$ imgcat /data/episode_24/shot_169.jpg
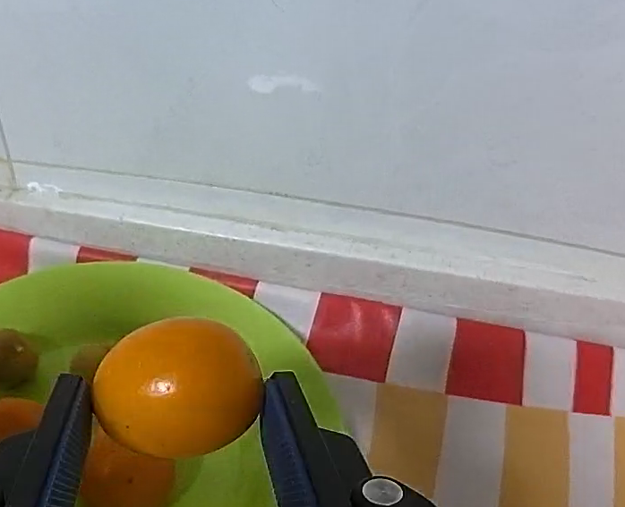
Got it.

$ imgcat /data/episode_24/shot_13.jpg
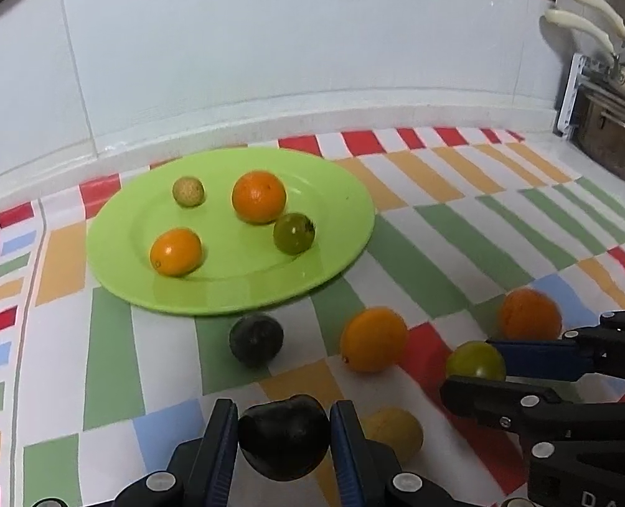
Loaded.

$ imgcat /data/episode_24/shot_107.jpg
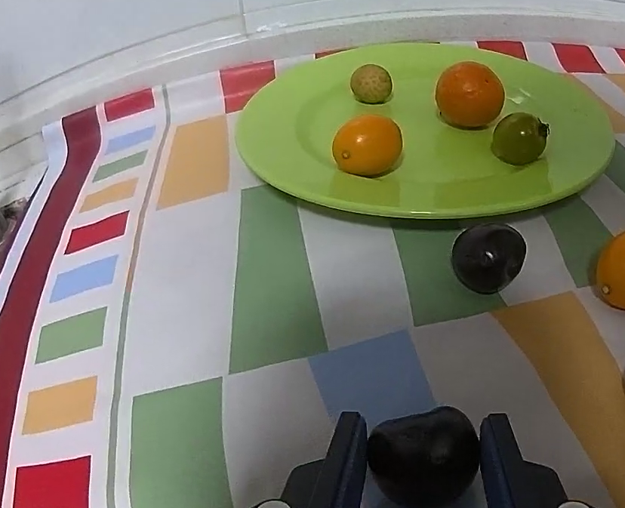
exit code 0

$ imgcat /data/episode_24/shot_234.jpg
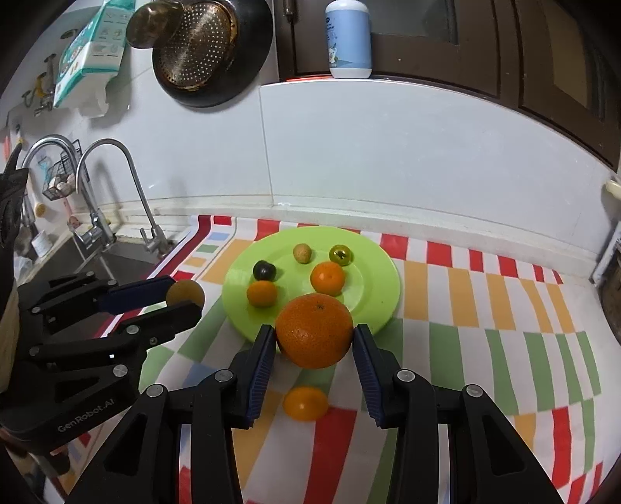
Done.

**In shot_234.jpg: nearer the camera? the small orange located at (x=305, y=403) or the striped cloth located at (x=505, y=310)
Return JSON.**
{"result": "small orange"}

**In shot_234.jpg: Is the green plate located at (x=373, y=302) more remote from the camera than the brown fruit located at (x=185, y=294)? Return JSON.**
{"result": true}

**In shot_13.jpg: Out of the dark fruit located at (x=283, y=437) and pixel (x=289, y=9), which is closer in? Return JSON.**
{"result": "dark fruit located at (x=283, y=437)"}

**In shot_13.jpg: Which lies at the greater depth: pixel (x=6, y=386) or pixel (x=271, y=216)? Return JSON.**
{"result": "pixel (x=271, y=216)"}

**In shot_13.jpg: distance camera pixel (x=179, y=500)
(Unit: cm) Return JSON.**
{"result_cm": 6.5}

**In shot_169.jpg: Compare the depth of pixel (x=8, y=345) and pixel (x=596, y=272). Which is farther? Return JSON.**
{"result": "pixel (x=596, y=272)"}

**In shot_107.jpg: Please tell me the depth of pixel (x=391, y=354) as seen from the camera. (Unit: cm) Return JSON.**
{"result_cm": 15.7}

